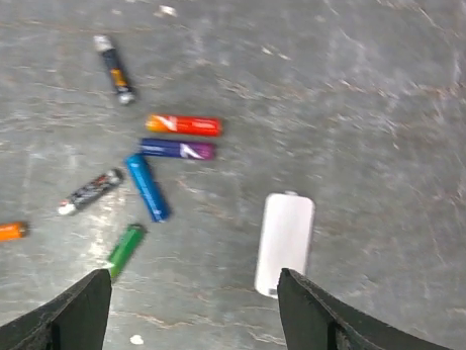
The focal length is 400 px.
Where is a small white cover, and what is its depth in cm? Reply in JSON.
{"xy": [285, 242], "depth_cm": 23.4}
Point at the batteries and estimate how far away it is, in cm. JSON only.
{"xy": [125, 250], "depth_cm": 24.0}
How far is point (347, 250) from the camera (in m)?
0.235
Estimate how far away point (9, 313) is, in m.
0.261
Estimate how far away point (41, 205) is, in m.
0.253
